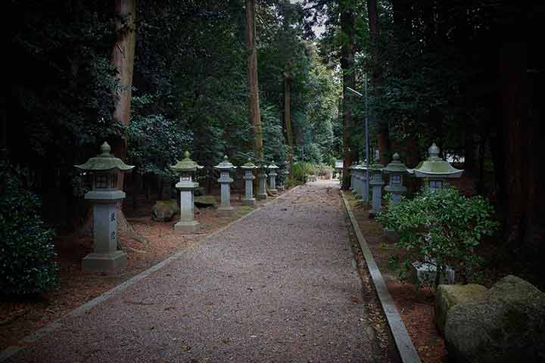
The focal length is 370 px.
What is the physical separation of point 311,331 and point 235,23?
16.1 metres

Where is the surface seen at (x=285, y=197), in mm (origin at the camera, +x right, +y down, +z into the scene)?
(765, 896, 21406)

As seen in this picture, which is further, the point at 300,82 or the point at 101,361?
the point at 300,82

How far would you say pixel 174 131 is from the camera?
33.9 feet

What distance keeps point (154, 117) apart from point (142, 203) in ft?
24.4

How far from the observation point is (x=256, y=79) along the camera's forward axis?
19.4m

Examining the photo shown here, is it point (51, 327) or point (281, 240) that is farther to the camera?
point (281, 240)

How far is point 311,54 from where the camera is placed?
106 feet

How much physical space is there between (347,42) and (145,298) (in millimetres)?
16734

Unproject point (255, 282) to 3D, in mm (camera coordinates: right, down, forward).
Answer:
(-258, 1528, 5605)

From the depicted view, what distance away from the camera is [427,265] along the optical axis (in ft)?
15.8

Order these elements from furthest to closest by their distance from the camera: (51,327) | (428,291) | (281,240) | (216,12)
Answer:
(216,12) → (281,240) → (428,291) → (51,327)

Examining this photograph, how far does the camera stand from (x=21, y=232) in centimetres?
439

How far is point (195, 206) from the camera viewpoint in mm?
14789

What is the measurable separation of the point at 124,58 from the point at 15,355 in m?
6.41

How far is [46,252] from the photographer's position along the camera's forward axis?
445 centimetres

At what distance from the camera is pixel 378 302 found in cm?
473

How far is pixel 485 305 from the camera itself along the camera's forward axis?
2.90 metres

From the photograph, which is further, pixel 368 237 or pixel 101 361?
pixel 368 237

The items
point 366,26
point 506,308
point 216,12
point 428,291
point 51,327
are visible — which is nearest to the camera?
point 506,308

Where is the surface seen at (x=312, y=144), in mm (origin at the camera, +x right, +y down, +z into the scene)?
(4600, -4337, 42906)

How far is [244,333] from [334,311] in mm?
1183

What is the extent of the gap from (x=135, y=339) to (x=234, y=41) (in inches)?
517
